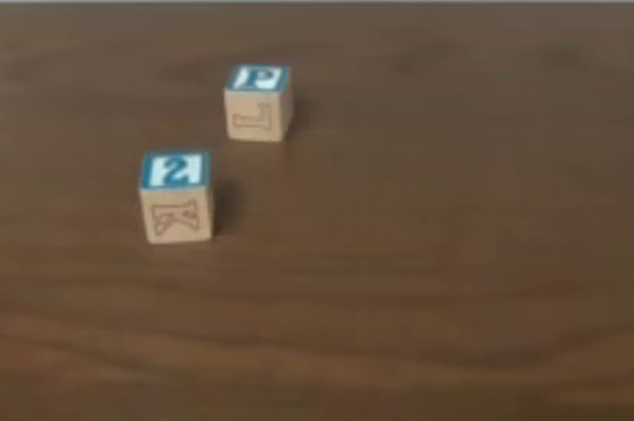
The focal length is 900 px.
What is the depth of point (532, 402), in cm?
32.1
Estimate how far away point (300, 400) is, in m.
0.33
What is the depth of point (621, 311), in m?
0.36
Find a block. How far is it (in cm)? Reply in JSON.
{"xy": [178, 173], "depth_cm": 40.2}
